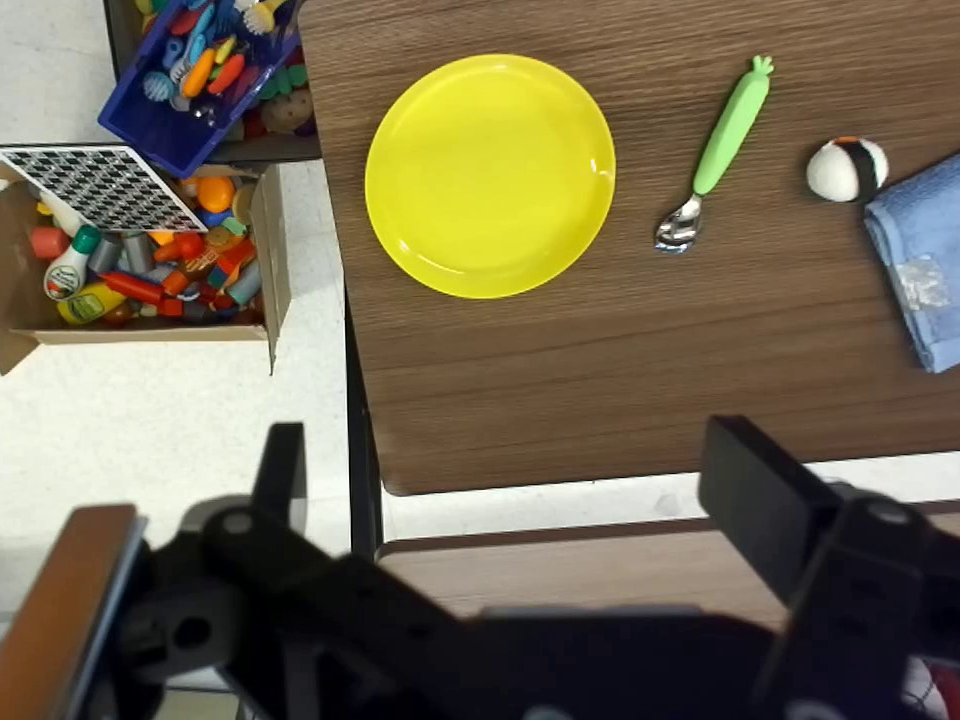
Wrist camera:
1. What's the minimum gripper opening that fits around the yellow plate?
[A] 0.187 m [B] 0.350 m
A
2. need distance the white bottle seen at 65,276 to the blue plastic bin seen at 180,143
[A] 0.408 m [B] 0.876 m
A
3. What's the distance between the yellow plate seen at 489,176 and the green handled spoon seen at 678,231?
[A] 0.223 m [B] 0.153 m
B
